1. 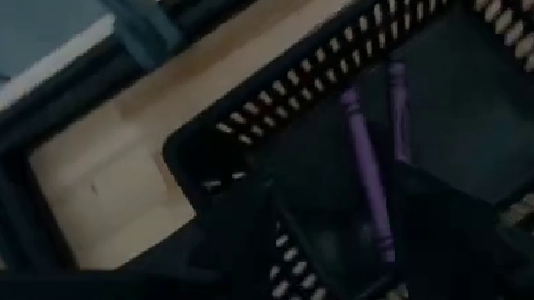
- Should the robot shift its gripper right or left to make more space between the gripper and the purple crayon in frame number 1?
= left
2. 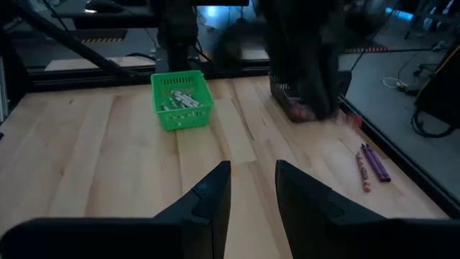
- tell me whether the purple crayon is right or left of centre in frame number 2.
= right
